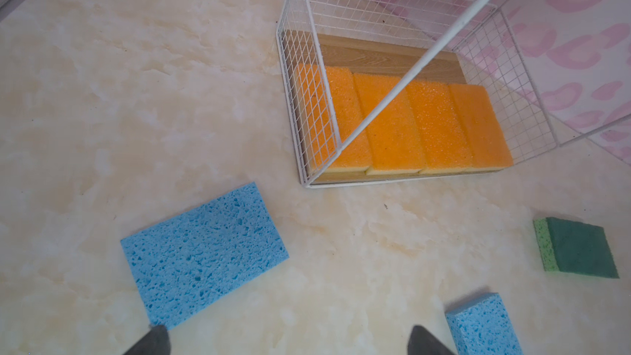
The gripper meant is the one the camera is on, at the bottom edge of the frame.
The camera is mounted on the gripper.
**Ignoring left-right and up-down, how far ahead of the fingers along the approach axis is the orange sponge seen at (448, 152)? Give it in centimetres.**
23 cm

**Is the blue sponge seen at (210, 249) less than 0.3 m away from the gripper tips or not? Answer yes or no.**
yes

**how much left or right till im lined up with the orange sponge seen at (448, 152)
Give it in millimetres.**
200 mm to the right

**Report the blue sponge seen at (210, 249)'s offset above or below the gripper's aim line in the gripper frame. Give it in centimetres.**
4 cm down

